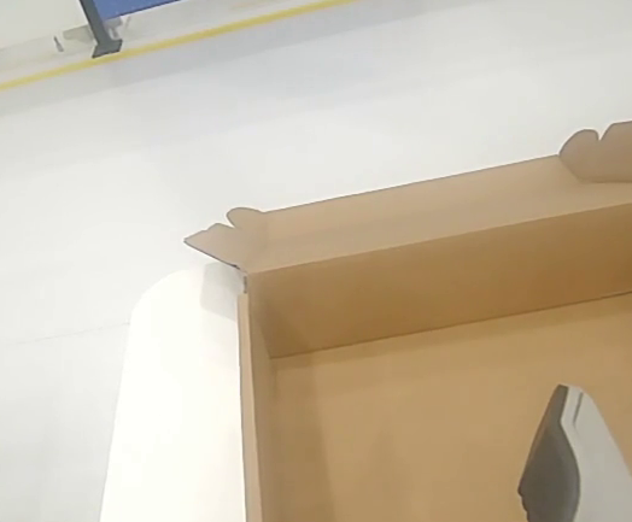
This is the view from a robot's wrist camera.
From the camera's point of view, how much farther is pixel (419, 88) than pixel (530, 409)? 1.89 m
